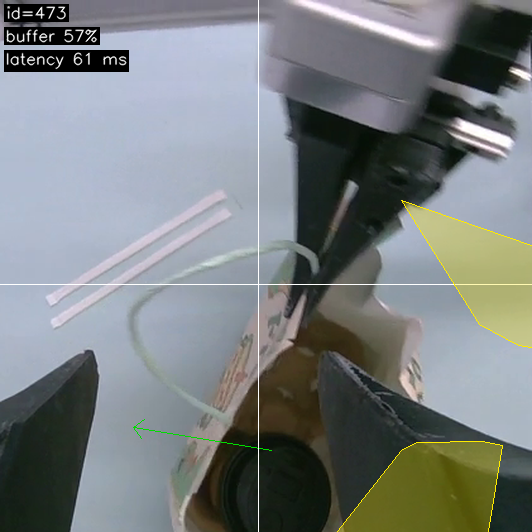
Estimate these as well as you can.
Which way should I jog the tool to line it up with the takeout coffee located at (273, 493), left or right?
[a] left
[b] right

[b]

